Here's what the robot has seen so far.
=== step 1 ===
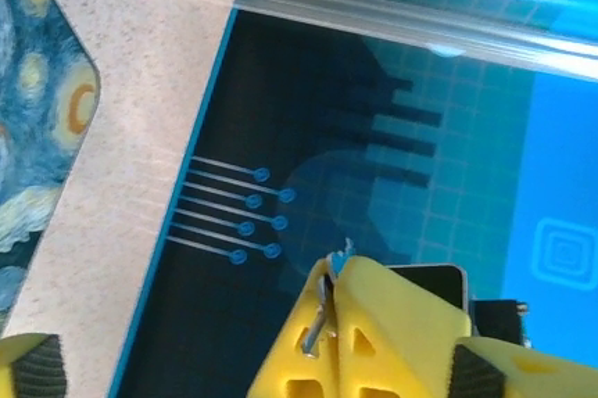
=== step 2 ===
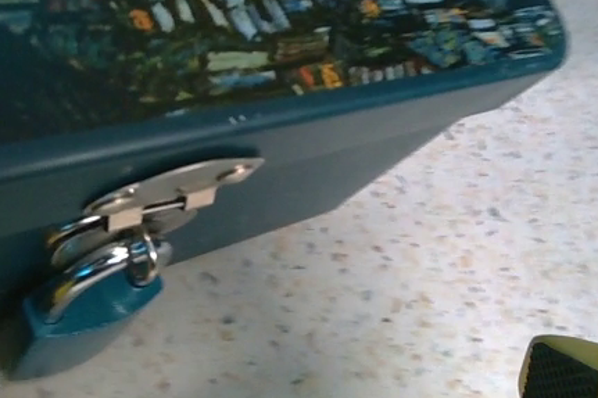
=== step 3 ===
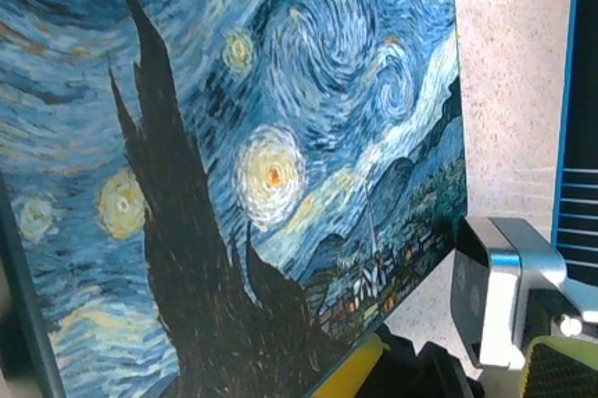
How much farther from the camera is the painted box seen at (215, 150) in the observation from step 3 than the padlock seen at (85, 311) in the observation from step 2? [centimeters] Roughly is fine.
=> 2 cm
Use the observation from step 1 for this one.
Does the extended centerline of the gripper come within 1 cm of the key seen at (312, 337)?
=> no
